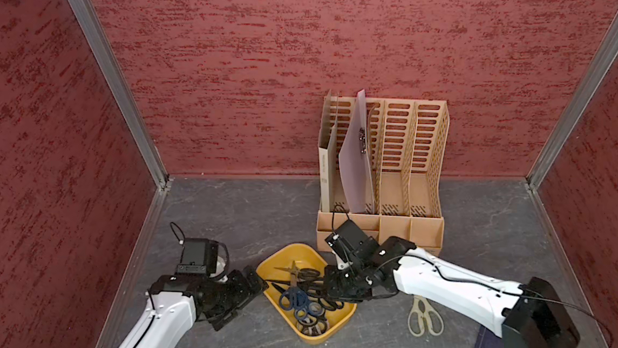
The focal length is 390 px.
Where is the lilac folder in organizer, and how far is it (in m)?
(359, 191), 1.099 m
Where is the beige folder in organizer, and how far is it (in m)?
(326, 191), 0.963 m
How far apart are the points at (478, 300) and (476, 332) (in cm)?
46.2
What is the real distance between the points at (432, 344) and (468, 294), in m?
0.422
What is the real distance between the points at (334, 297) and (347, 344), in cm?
19.9
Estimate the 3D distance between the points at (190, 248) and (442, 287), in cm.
43.1
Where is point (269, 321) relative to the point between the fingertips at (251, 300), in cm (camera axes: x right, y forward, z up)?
2.8, 6.5, -6.6
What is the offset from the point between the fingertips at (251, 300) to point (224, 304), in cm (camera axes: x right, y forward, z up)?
-2.5, -12.7, 2.0
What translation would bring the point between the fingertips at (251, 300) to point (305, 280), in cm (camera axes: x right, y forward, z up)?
11.1, 11.6, 2.4
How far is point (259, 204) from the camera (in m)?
1.167
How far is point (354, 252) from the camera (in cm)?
67.7
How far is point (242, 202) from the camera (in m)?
1.175
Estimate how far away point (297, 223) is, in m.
1.129
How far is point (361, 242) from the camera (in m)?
0.689
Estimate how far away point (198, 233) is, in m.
1.102
